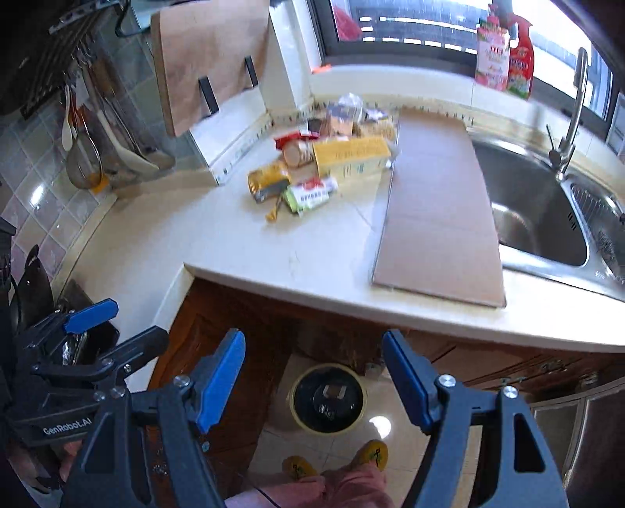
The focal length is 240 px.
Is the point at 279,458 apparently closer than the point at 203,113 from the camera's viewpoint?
No

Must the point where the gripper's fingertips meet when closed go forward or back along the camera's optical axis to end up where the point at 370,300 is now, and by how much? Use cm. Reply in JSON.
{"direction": "forward", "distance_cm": 12.5}

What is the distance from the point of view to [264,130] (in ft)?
1.746

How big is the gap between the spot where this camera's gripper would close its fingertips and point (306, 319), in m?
0.278

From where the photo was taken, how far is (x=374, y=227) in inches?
12.08

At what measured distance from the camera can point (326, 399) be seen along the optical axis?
839mm

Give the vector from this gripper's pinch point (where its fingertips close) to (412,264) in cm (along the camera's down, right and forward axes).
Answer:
(-4.1, 11.2, 13.0)

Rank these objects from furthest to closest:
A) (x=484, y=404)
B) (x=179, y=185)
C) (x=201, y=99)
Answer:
(x=179, y=185) > (x=201, y=99) > (x=484, y=404)

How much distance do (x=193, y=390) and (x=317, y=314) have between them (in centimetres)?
28.4

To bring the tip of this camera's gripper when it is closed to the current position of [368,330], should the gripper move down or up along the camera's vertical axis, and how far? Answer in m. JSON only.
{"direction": "down", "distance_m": 0.052}

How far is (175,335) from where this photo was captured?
14.24 inches

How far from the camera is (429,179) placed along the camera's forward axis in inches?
12.98

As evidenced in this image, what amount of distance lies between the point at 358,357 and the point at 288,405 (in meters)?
0.521

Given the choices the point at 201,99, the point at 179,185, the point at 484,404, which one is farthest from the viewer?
the point at 179,185

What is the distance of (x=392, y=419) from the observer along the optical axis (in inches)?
30.06

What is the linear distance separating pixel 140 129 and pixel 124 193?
32.3 centimetres

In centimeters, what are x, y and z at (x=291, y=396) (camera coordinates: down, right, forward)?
(40.1, -6.8, 67.8)

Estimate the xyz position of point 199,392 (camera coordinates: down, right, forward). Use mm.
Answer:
(43, -39, 68)

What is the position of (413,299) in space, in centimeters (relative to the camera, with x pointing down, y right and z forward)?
(3.3, 11.0, 24.4)

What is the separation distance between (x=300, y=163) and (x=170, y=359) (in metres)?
0.423

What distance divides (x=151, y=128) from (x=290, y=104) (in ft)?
1.129

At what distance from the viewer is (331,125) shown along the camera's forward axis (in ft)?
1.202

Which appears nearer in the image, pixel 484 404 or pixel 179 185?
pixel 484 404

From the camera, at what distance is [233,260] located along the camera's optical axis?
1.061ft

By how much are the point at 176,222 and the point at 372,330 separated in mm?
402

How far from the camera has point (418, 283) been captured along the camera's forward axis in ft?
0.805

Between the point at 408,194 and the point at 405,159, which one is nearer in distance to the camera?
the point at 408,194
